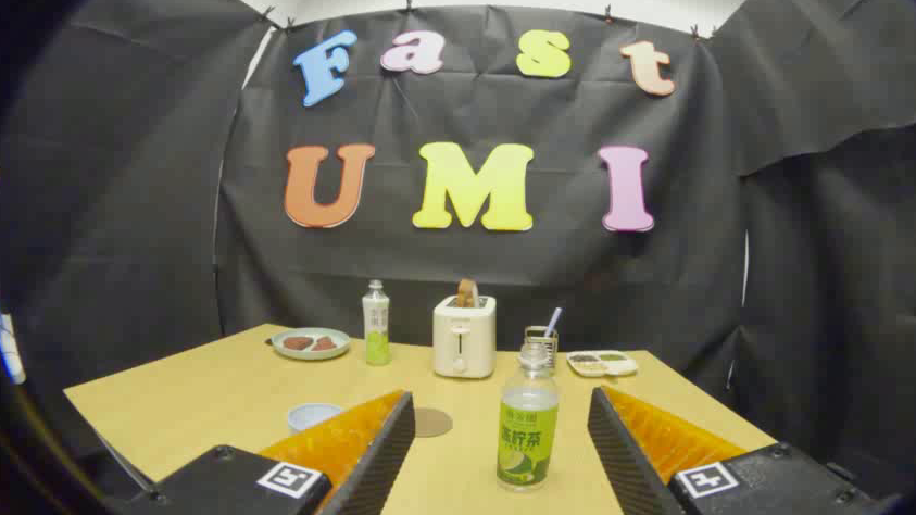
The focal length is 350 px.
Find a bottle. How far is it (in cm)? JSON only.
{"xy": [527, 421], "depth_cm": 30.7}
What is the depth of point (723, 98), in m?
0.938
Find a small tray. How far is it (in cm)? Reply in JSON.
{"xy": [602, 363], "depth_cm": 74.4}
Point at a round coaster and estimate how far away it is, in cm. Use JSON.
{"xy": [431, 422], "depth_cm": 47.2}
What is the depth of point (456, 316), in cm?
67.2
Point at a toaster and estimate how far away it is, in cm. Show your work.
Pixel: (464, 336)
Endpoints: (432, 335), (494, 337)
Apparent size = sqrt((494 - 432)^2 + (337 - 335)^2) = 62 px
True size ≈ 12.5 cm
Distance = focal length * true size / apparent size = 350 * 12.5 / 62 = 70.6 cm
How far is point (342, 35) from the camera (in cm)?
99.8
